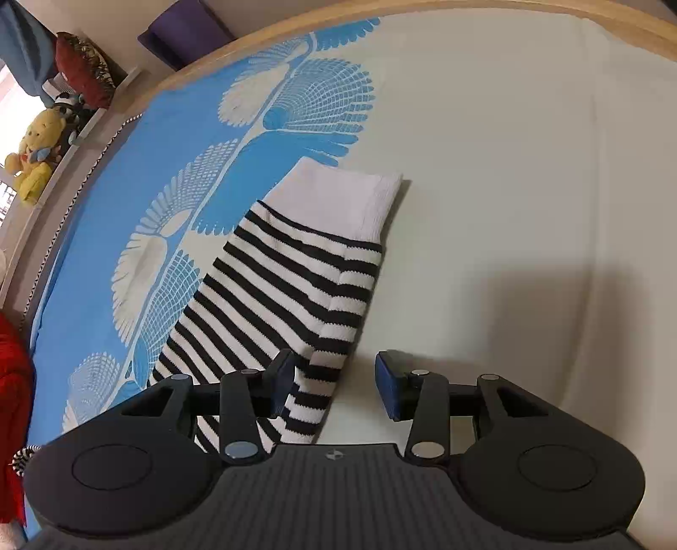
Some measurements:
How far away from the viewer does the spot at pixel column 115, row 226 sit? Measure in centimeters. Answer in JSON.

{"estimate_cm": 38.8}

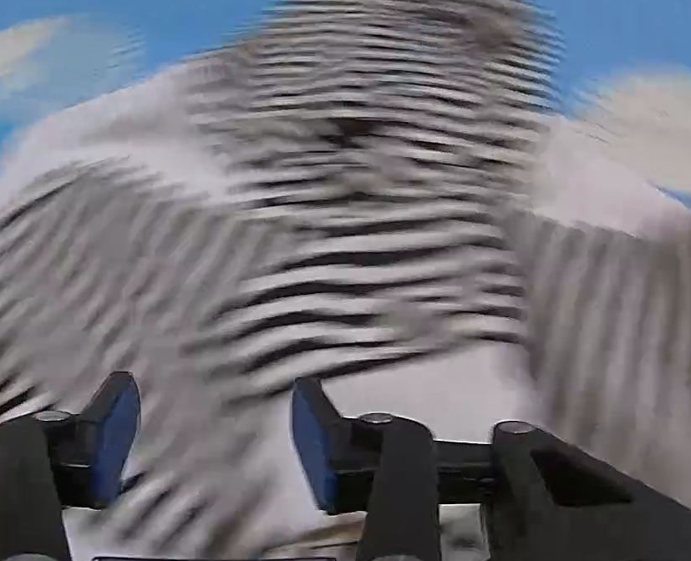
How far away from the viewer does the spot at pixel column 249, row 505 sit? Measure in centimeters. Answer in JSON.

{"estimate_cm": 22.9}

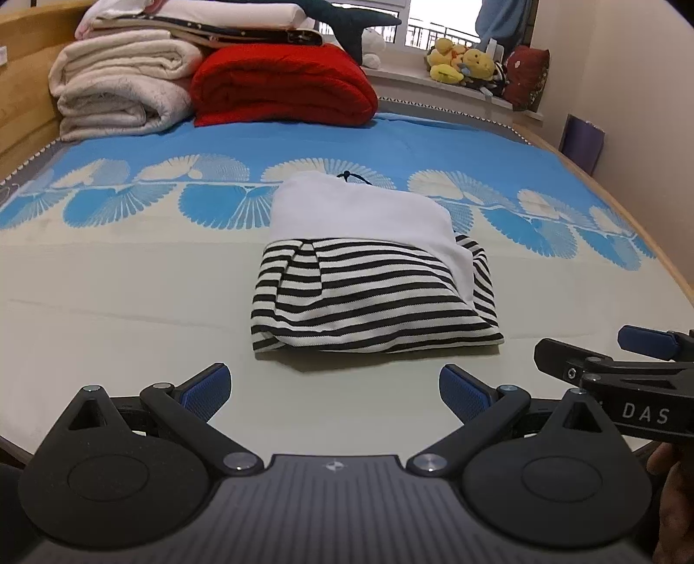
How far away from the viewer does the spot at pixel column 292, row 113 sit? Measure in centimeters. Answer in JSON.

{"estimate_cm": 85.8}

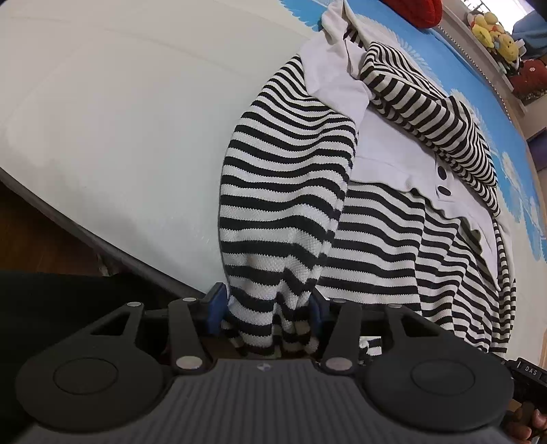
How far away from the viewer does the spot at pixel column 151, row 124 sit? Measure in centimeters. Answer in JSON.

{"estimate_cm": 17.9}

